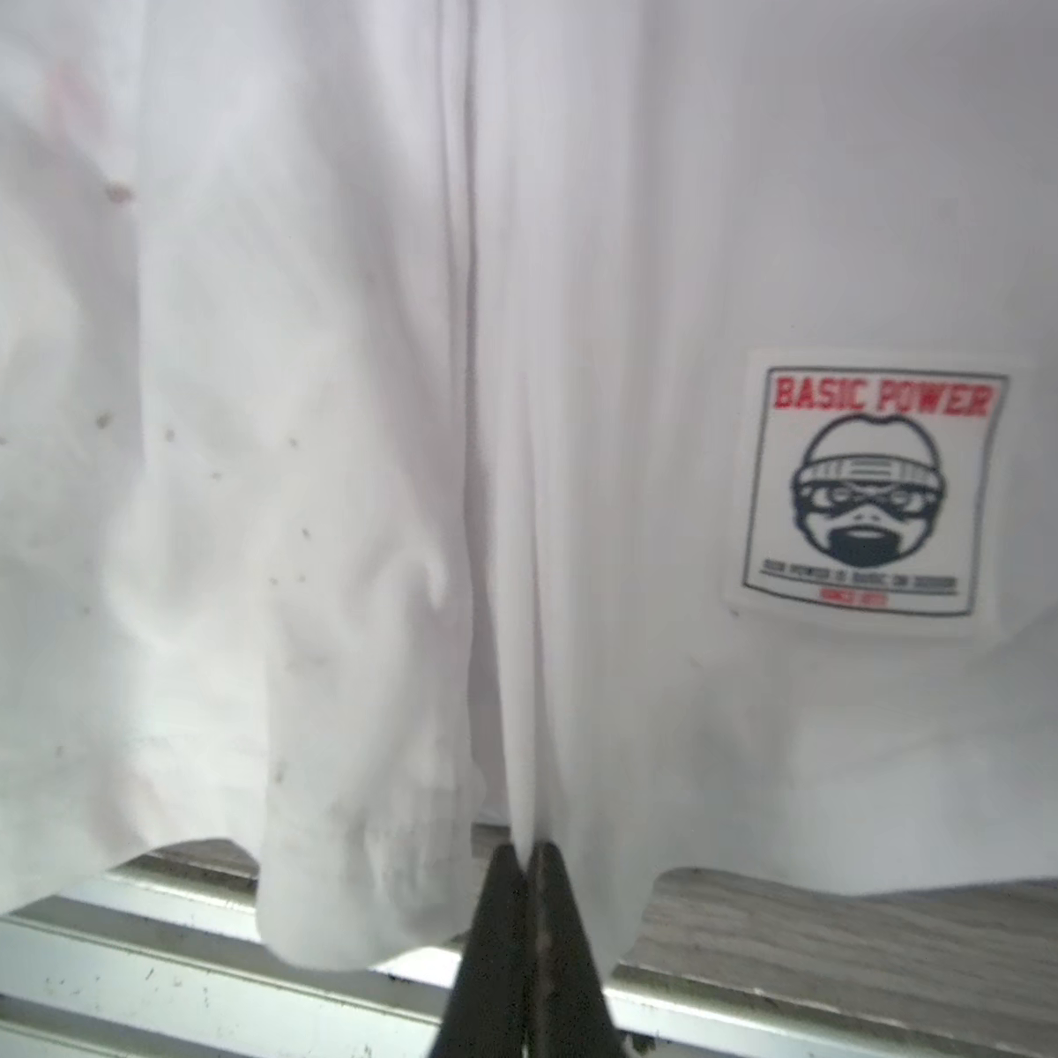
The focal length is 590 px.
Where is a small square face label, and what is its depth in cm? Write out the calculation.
Position in the image: (866, 457)
Edges: (742, 469), (986, 503)
Size in pixels = sqrt((986 - 742)^2 + (503 - 469)^2) = 246 px
Real size ≈ 3.9 cm
Depth = focal length * real size / size in pixels = 590 * 3.9 / 246 = 9.4 cm
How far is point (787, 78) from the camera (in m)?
0.089
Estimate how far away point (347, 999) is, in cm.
13.6
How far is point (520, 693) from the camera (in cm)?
9.9
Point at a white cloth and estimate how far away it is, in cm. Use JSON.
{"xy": [372, 284], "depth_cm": 8.6}
